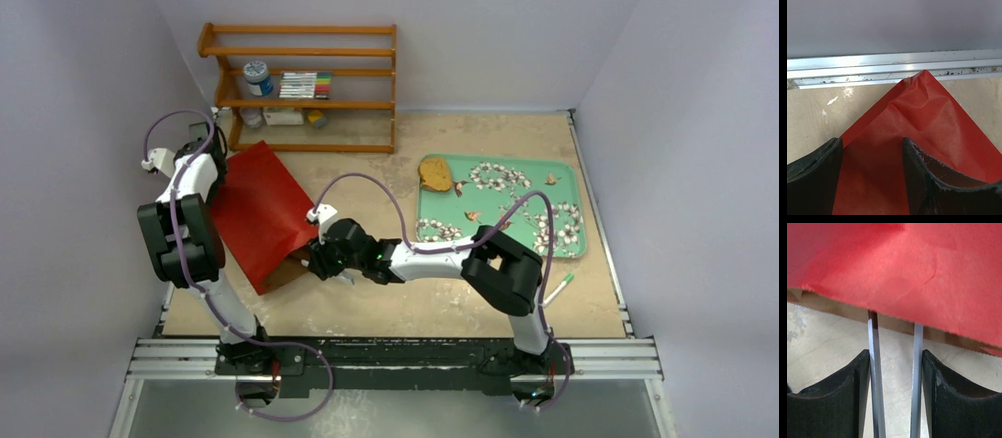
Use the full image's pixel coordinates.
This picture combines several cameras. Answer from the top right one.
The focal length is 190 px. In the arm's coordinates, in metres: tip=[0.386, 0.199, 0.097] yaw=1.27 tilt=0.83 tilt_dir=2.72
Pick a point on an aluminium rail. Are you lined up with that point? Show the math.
Aluminium rail: at (867, 67)
Where the gripper would land if it went straight down: (871, 138)
Offset right in the picture: about 0.004 m
Offset up in the picture: about 0.076 m
Picture right, in the arm's axes = (cos(yaw), sin(yaw)) = (cos(1.27), sin(1.27)) = (0.296, 0.955)
Picture up, in the arm's axes = (-sin(yaw), cos(yaw)) = (-0.955, 0.296)
Move = offset right * picture right + offset up * picture up = 0.004 * (0.296, 0.955) + 0.076 * (-0.955, 0.296) = (-0.071, 0.026) m
New position = tip + move = (0.386, 0.199) + (-0.071, 0.026) = (0.315, 0.225) m
Distance to move = sqrt((-0.071)^2 + 0.026^2) = 0.076 m
Lined up (within 0.02 m)? 0.076 >= 0.02, so no
